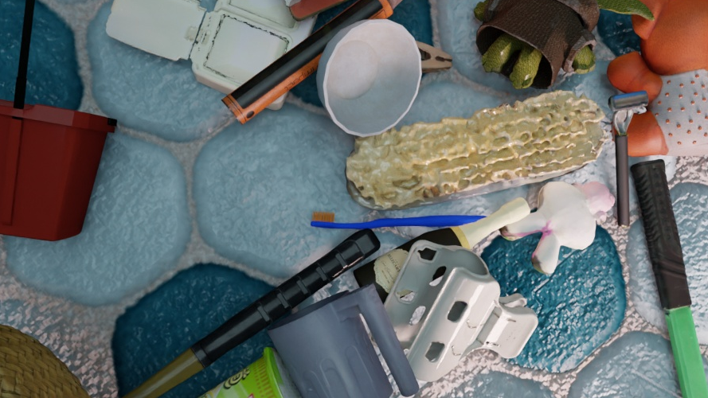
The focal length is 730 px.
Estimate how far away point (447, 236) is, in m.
0.693
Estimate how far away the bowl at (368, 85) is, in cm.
66.5
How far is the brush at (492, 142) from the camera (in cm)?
72.9
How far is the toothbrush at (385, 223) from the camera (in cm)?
73.1
